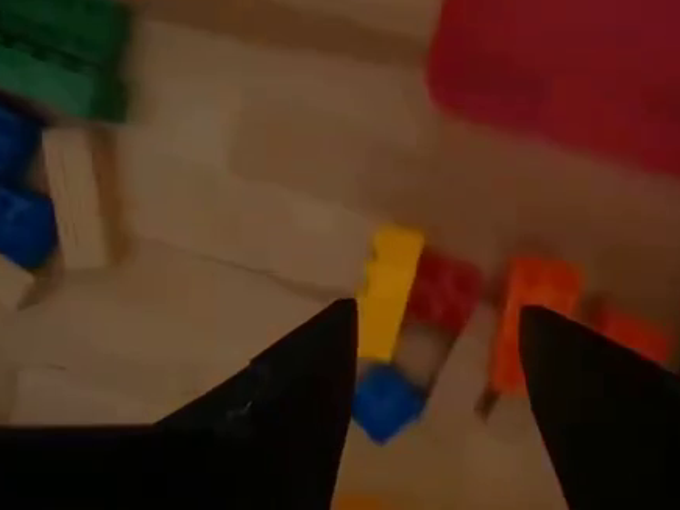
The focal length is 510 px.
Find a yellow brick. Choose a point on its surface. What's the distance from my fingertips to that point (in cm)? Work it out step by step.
Where the fingertips would meet: at (446, 319), depth: about 10.9 cm
Yellow brick: at (382, 298), depth: about 24.6 cm
Ahead = object depth - fingertip depth = 24.6 - 10.9 = 13.7 cm
Right of the fingertips: about -1.7 cm
Down from the fingertips: about 1.3 cm
Straight-line distance = sqrt(ahead^2 + right^2 + down^2) = sqrt(13.7^2 + (-1.7)^2 + 1.3^2) = 13.9 cm
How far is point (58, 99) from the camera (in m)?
0.24
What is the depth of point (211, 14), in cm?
26.2
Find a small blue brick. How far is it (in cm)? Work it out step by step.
Location: (389, 400)
Edges: (361, 426), (406, 381)
Size in the image = sqrt((406 - 361)^2 + (426 - 381)^2) = 64 px
Actual size: about 3.3 cm
Depth = focal length * actual size / size in the image = 510 * 3.3 / 64 = 26.3 cm
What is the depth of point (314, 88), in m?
0.27
